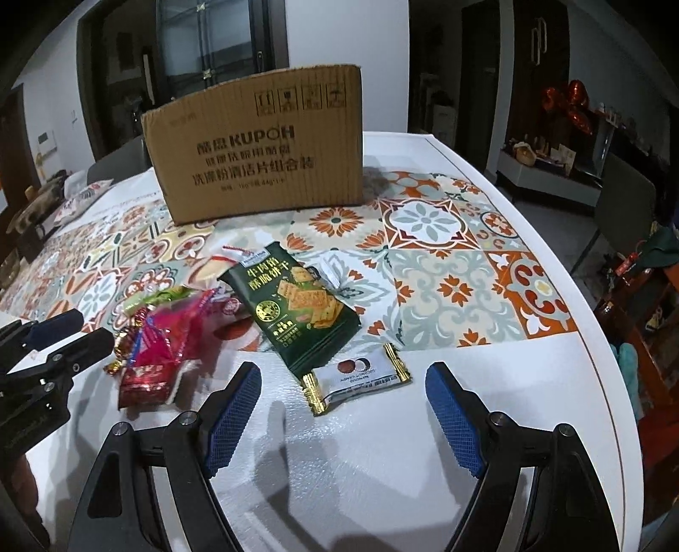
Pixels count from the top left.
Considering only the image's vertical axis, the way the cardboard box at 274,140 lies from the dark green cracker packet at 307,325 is up.
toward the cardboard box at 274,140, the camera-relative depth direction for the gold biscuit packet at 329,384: farther
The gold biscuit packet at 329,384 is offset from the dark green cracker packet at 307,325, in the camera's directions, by 0.5 inches to the right, 1.2 inches down and 0.6 inches back.
